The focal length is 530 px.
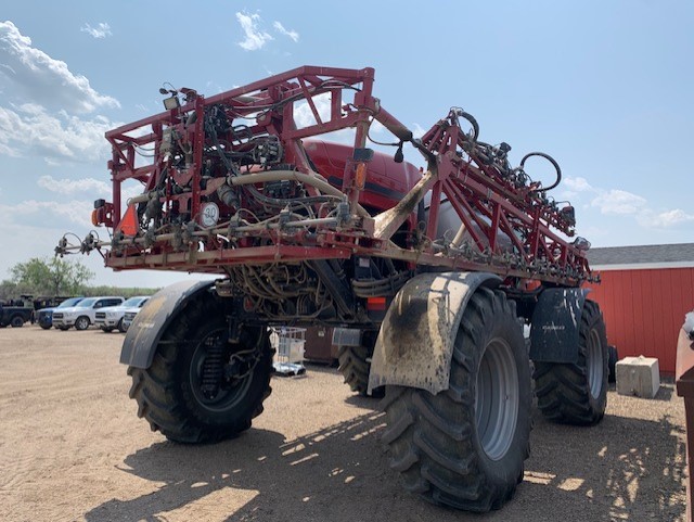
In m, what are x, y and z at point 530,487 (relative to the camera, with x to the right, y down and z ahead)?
(1.46, 1.80, 4.24)

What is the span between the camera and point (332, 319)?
494 cm

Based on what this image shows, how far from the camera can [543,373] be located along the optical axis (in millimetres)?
6332

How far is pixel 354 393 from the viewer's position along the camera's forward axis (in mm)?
8617

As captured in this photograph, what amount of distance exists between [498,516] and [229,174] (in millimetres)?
3140

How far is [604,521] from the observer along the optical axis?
3.60m

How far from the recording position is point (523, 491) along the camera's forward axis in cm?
416

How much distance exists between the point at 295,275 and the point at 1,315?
2796 cm

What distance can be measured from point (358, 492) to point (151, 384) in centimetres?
222

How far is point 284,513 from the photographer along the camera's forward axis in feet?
12.2

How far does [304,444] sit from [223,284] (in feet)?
6.13

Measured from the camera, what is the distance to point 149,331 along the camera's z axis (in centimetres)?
505

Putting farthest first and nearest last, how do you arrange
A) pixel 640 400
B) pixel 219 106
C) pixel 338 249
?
1. pixel 640 400
2. pixel 219 106
3. pixel 338 249

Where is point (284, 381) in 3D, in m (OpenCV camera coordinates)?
(-1.14, 2.20, 9.75)

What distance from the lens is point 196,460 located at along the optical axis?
4961mm

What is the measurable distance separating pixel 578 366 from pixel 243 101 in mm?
4594

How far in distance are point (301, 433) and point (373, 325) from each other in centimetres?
191

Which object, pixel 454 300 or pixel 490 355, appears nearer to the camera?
pixel 454 300

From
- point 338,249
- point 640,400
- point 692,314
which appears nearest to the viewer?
point 692,314

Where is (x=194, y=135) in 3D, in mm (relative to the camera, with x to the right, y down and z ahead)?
(-1189, -982, 4164)

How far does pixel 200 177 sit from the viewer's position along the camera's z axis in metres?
4.16

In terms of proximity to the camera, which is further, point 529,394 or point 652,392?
point 652,392
